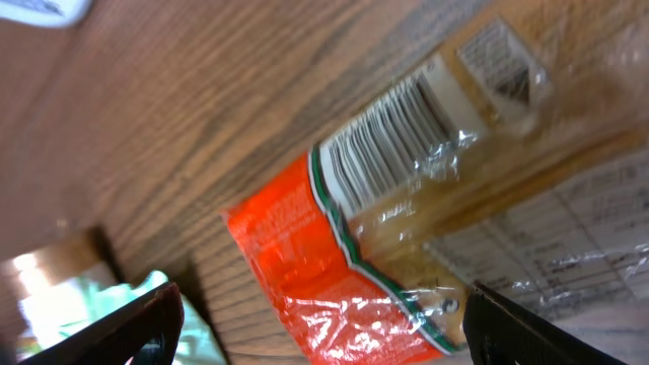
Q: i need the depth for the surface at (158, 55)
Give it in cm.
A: 16.7 cm or so.
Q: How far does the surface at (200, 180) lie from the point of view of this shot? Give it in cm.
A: About 17.5 cm.
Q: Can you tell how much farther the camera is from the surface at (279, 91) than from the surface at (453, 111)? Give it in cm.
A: 3.0 cm, approximately.
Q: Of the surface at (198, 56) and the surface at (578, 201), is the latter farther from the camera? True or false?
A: false
